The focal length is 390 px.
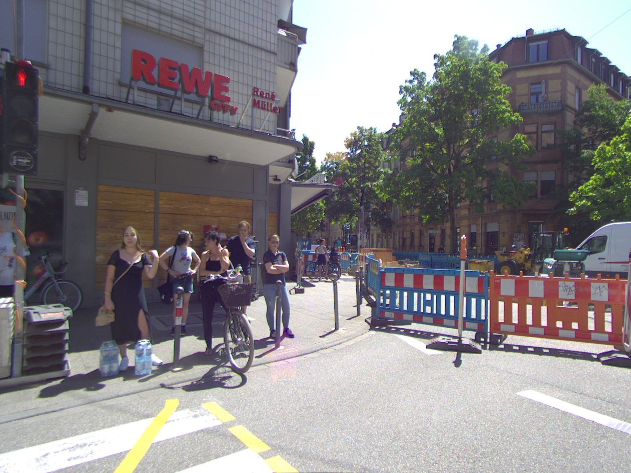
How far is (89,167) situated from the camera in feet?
26.3

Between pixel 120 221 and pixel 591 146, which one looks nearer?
pixel 120 221

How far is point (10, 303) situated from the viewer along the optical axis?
15.5 ft

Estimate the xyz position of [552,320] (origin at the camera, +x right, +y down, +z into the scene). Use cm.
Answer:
(465, 159, 750)

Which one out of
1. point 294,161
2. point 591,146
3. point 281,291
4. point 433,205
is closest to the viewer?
point 281,291

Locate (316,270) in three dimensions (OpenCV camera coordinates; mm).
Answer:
(33, 1420, 16958)

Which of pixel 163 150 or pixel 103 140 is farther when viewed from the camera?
pixel 163 150

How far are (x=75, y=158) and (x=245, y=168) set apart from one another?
3.74 meters

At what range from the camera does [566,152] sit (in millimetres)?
30104

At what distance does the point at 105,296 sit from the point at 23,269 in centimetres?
315

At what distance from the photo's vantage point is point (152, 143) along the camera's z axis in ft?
28.6

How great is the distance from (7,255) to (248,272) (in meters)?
3.10

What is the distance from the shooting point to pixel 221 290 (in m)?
5.41

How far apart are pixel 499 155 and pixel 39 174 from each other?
29577 millimetres

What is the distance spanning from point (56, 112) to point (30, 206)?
4.26m

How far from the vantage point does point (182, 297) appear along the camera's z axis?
6250 mm

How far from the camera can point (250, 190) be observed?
402 inches

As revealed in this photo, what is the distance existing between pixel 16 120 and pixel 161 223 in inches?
188

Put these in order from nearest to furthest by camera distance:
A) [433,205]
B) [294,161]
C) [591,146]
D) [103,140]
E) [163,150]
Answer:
[103,140] < [163,150] < [294,161] < [591,146] < [433,205]

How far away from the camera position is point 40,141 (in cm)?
417

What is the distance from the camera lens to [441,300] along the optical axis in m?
10.3

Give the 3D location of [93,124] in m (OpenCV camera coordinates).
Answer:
(-4.24, -2.06, 7.53)

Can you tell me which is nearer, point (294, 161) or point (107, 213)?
point (107, 213)
